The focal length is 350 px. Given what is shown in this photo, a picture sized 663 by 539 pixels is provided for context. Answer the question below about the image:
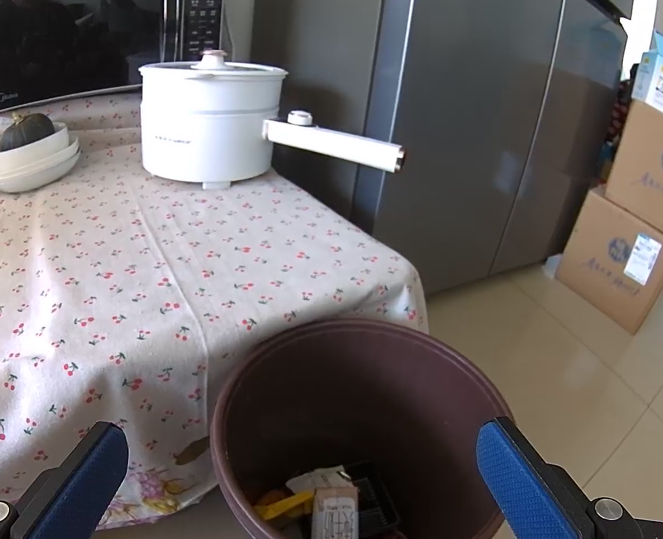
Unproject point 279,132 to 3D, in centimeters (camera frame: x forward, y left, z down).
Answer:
(55.9, 7.7, -21.2)

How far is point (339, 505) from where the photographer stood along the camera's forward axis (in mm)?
350

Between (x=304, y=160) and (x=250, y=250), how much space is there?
0.409 metres

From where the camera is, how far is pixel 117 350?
250 mm

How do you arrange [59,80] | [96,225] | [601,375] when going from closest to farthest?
1. [96,225]
2. [59,80]
3. [601,375]

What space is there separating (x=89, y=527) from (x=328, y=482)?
395 mm

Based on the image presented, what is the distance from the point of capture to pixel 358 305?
377 mm

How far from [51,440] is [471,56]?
2.711ft

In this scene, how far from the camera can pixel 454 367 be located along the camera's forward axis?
1.129 feet

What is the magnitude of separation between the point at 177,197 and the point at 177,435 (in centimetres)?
32.8

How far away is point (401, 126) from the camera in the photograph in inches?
24.14

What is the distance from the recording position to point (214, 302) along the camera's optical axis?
314 mm

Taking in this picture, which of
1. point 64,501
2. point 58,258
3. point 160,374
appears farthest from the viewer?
point 58,258

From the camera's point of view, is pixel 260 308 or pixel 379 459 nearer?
pixel 260 308

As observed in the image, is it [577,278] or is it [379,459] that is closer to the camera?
[379,459]

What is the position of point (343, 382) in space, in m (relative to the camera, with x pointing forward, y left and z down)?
(0.397, -0.014, 0.120)

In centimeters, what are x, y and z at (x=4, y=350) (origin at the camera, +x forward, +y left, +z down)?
(22.3, 26.6, 6.3)

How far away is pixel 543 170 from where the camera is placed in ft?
3.154

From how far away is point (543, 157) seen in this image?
933 mm

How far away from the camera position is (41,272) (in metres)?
0.315

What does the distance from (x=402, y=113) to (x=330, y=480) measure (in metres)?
0.561

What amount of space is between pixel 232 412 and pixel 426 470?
235 mm
